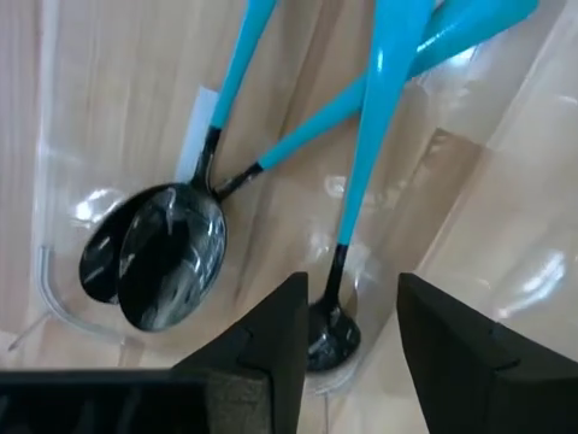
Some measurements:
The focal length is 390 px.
Q: Dragging the mouse pointer from the teal-blue handle at (x=247, y=47) to the spoon at (x=396, y=46) in this image, which way would it move, left or right?
A: right
Q: If the spoon at (x=396, y=46) were pushed directly toward the centre of the photo, which way would it move in the image, right or left?
A: left
